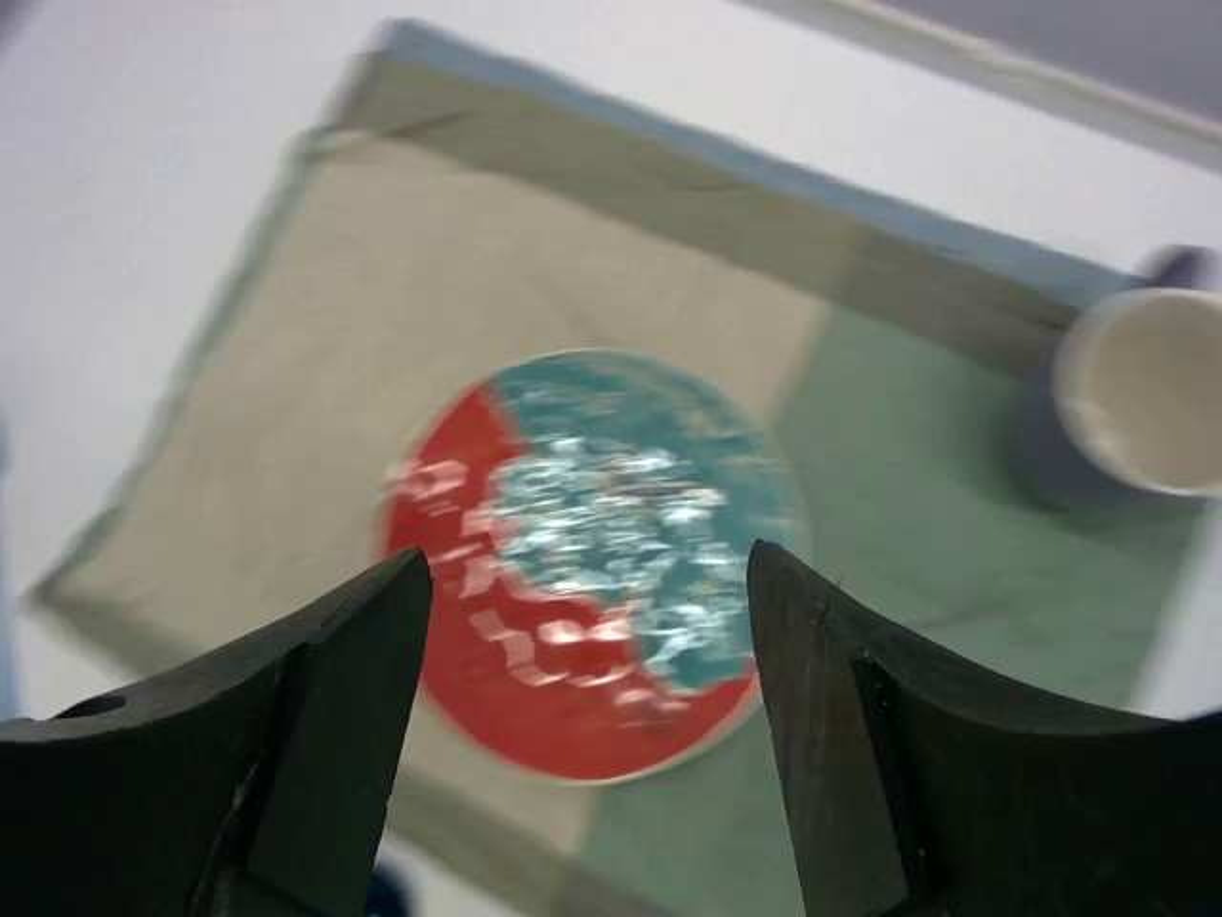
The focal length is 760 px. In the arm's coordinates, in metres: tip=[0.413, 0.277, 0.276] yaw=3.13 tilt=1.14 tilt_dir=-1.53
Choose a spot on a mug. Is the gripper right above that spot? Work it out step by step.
Mug: at (1117, 425)
Going straight down, the gripper lands at: (657, 626)
Gap right in the image: about 0.191 m
Gap up in the image: about 0.070 m
Image right, in the arm's axes = (cos(yaw), sin(yaw)) = (cos(3.13), sin(3.13)) = (-1.000, 0.012)
Image up, in the arm's axes = (-sin(yaw), cos(yaw)) = (-0.012, -1.000)
Move = gap right * image right + gap up * image up = 0.191 * (-1.000, 0.012) + 0.070 * (-0.012, -1.000) = (-0.192, -0.068) m
Target = tip + move = (0.413, 0.277) + (-0.192, -0.068) = (0.221, 0.209) m
Distance to move = sqrt((-0.192)^2 + (-0.068)^2) = 0.204 m
Lined up (within 0.02 m)? 0.204 >= 0.02, so no
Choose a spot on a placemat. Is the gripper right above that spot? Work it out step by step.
Placemat: at (485, 214)
Going straight down, the gripper lands at: (657, 626)
Gap right in the image: about -0.092 m
Gap up in the image: about 0.230 m
Image right, in the arm's axes = (cos(yaw), sin(yaw)) = (cos(3.13), sin(3.13)) = (-1.000, 0.012)
Image up, in the arm's axes = (-sin(yaw), cos(yaw)) = (-0.012, -1.000)
Move = gap right * image right + gap up * image up = -0.092 * (-1.000, 0.012) + 0.230 * (-0.012, -1.000) = (0.089, -0.231) m
Target = tip + move = (0.413, 0.277) + (0.089, -0.231) = (0.502, 0.046) m
Distance to move = sqrt(0.089^2 + (-0.231)^2) = 0.248 m
Lined up (within 0.02 m)? 0.248 >= 0.02, so no
